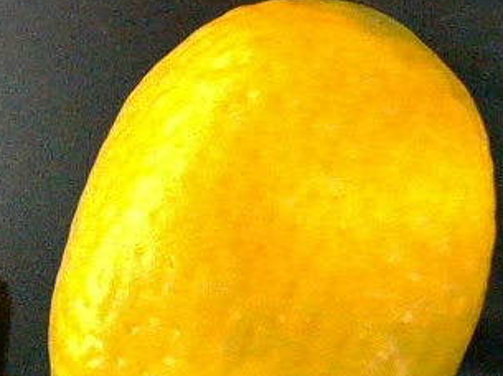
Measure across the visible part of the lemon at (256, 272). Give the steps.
Physical span ≈ 5.1 cm
Edge pixels: (58, 272), (488, 272)
Apparent span = 488 - 58 = 430 px
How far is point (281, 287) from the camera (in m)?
0.07
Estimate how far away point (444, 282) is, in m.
0.07
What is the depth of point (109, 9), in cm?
13.1
